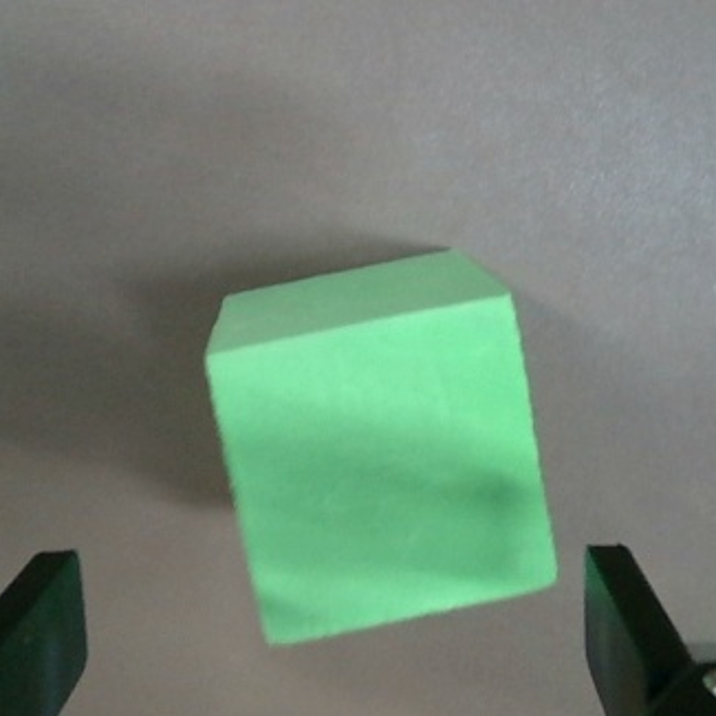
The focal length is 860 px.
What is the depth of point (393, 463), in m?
0.158
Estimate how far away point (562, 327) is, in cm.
22.0
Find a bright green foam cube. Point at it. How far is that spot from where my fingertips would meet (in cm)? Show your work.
Where the fingertips would meet: pixel (336, 560), depth ≈ 16.4 cm
Bright green foam cube: pixel (371, 388), depth ≈ 15.7 cm
Ahead = object depth - fingertip depth = 15.7 - 16.4 = -0.7 cm
Right of the fingertips ≈ 0.7 cm
Down from the fingertips ≈ -3.4 cm
Total distance = √(ahead² + right² + down²) = √((-0.7)² + 0.7² + (-3.4)²) = 3.5 cm
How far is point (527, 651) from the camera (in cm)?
23.2
